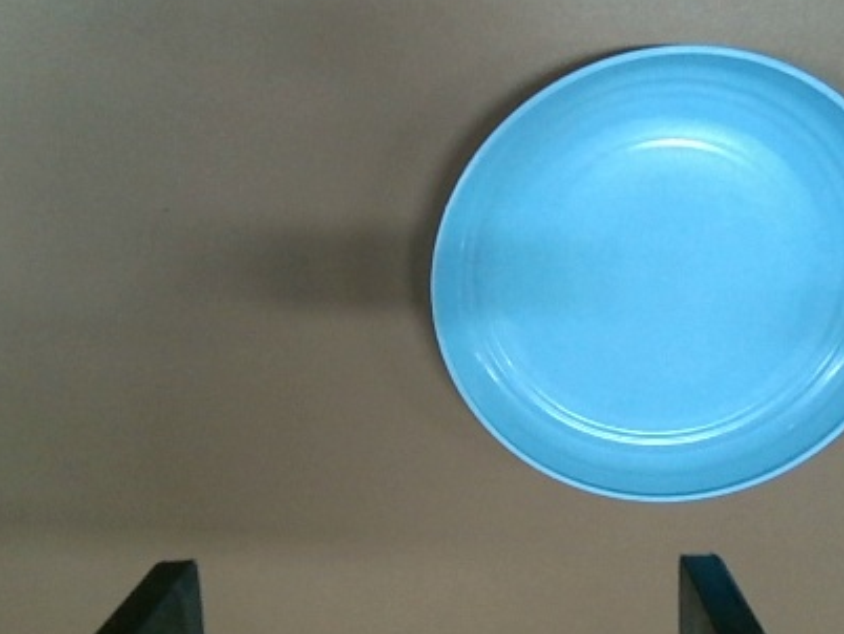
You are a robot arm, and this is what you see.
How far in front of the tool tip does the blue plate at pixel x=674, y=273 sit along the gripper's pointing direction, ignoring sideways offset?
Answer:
~18.9 centimetres
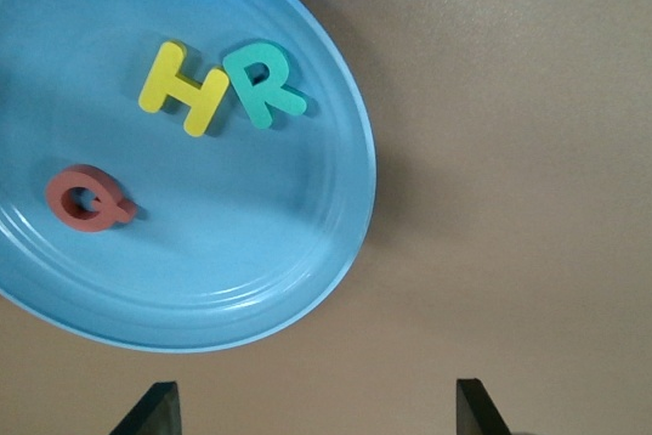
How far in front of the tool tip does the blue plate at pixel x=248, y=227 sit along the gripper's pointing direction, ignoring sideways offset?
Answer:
~7.6 centimetres
